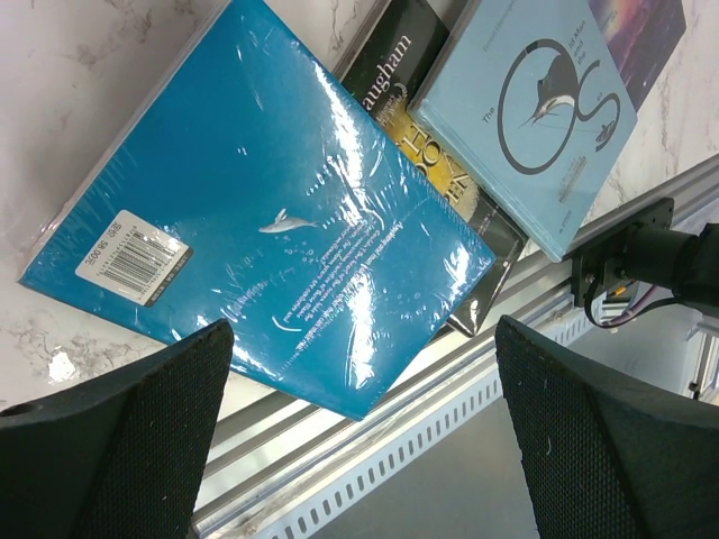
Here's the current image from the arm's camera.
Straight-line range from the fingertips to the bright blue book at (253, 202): 9 centimeters.
